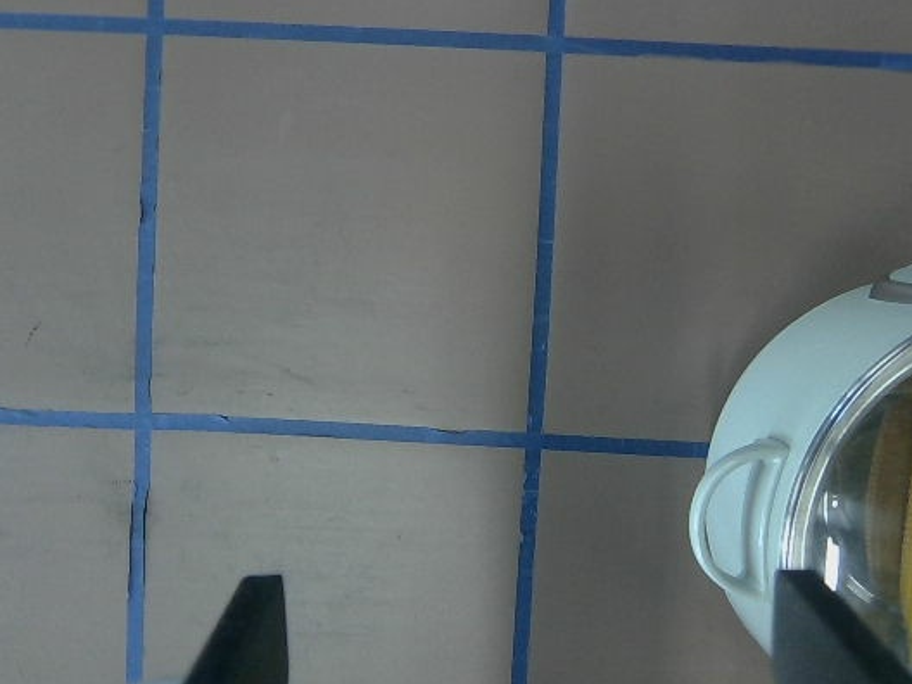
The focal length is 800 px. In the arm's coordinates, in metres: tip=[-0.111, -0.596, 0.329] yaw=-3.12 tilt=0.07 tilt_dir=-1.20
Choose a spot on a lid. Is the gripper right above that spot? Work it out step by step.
Lid: pixel (899, 503)
Where the gripper would land: (495, 377)
Error right in the image ≈ 0.225 m
Error up in the image ≈ -0.068 m
Image right, in the arm's axes = (cos(yaw), sin(yaw)) = (cos(-3.12), sin(-3.12)) = (-1.000, -0.022)
Image up, in the arm's axes = (-sin(yaw), cos(yaw)) = (0.022, -1.000)
Move = error right × image right + error up × image up = 0.225 × (-1.000, -0.022) + (-0.068) × (0.022, -1.000) = (-0.226, 0.063) m
Goal = tip + move = (-0.111, -0.596) + (-0.226, 0.063) = (-0.337, -0.533) m
Distance to move = √((-0.226)² + 0.063²) = 0.235 m
Lined up (within 0.02 m)? 0.235 ≥ 0.02, so no
